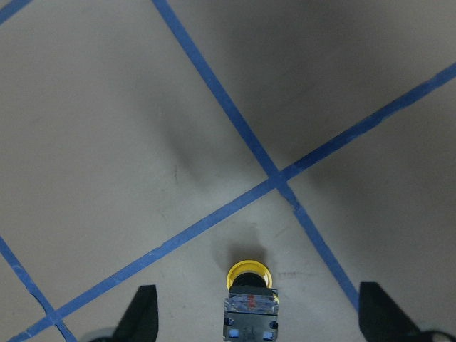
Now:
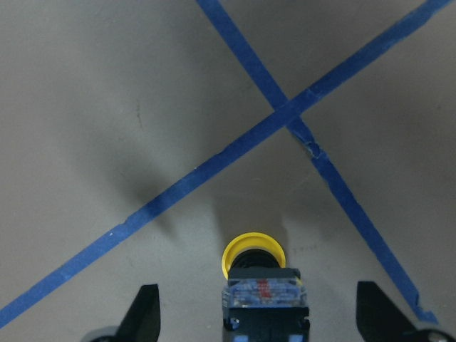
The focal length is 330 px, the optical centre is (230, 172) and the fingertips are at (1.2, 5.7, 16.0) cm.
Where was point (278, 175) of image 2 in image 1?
[270, 221]
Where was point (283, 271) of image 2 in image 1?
[265, 290]
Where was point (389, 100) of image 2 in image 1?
[350, 174]
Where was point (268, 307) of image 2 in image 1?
[252, 313]
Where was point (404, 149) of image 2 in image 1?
[361, 209]
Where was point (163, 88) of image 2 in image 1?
[193, 159]
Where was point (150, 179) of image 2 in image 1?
[180, 218]
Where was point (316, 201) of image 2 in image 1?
[296, 241]
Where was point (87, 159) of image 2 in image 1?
[138, 202]
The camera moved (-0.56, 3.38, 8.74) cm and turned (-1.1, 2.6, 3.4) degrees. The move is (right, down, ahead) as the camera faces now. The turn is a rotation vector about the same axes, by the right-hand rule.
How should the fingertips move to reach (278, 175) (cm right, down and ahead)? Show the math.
In image 1: (270, 221)
Lens distortion: small
Without the rotation = (270, 221) rotated by (1.1, -2.6, -3.4) degrees = (257, 212)
Disparity in y = 212 - 175 = 37 px
Pixels from centre = 212 - 172 = 40 px
Depth = (focal length × move down - pixels from centre × move ahead) / disparity = (330 × 3.38 - 40 × 8.74) / 37 = (1115.4 - 349.6) / 37 = 765.8 / 37 = 20.7 cm
Right of the camera = (x - centre x) × depth / focal length = (278 - 230) × 20.7 / 330 = 3.0 cm
Down from the camera = (y - centre y) × depth / focal length = (175 - 172) × 20.7 / 330 = 0.2 cm
Offset = (right, down, depth) - fingertips = (3.0, 0.2, 20.7) - (1.2, 5.7, 16.0) = (1.8, -5.5, 4.7) cm
If I closed now, would that point be between the fingertips? no
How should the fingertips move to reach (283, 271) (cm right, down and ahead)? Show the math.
In image 1: (265, 290)
Lens distortion: small
Without the rotation = (265, 290) rotated by (1.1, -2.6, -3.4) degrees = (256, 281)
Disparity in x = 256 - 283 = -27 px
Pixels from centre = 256 - 230 = 26 px
Depth = (focal length × move right - pixels from centre × move ahead) / disparity = (330 × (-0.56) - 26 × 8.74) / (-27) = (-184.8 - 227.24) / (-27) = -412.04 / (-27) = 15.3 cm
Right of the camera = (x - centre x) × depth / focal length = (283 - 230) × 15.3 / 330 = 2.5 cm
Down from the camera = (y - centre y) × depth / focal length = (271 - 172) × 15.3 / 330 = 4.6 cm
Offset = (right, down, depth) - fingertips = (2.5, 4.6, 15.3) - (1.2, 5.7, 16.0) = (1.3, -1.1, -0.7) cm
If I closed now, would that point be between the fingertips? maybe
